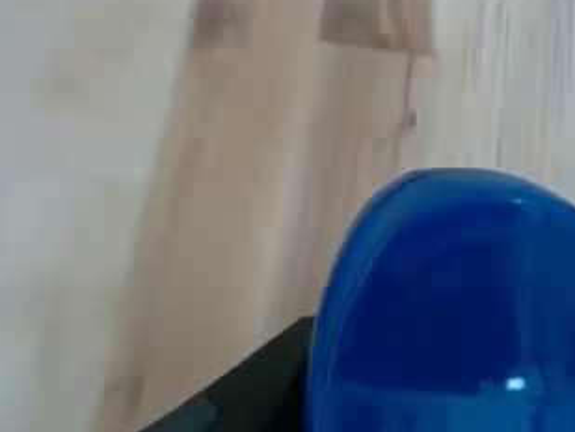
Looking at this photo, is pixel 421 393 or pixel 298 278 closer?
pixel 421 393

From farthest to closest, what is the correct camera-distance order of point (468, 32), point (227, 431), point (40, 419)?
point (468, 32) → point (40, 419) → point (227, 431)

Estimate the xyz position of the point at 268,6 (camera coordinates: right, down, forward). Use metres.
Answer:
(-0.005, -0.073, 0.215)

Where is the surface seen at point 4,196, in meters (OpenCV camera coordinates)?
(-0.087, -0.006, 0.204)

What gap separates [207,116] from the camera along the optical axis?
0.205 meters

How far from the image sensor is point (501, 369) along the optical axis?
6.8cm

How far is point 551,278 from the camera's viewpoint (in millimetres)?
71

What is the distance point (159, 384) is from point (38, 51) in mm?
119

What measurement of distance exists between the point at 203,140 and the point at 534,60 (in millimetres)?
116

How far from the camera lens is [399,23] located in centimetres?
20.9

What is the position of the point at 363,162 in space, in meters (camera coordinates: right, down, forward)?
(0.025, -0.017, 0.196)

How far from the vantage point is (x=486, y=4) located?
0.208 m

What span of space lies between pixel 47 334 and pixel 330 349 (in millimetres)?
139

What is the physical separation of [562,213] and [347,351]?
3.3 centimetres

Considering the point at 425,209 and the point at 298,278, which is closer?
the point at 425,209

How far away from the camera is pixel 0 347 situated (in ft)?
0.624

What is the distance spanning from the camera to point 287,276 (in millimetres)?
188

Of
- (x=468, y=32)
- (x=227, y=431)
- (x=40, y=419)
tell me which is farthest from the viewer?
(x=468, y=32)

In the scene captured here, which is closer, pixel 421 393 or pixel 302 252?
pixel 421 393

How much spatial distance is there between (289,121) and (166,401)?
95 millimetres

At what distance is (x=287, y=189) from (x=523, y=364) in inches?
5.24

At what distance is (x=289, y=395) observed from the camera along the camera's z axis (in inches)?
3.04

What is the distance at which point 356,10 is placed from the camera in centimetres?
21.2
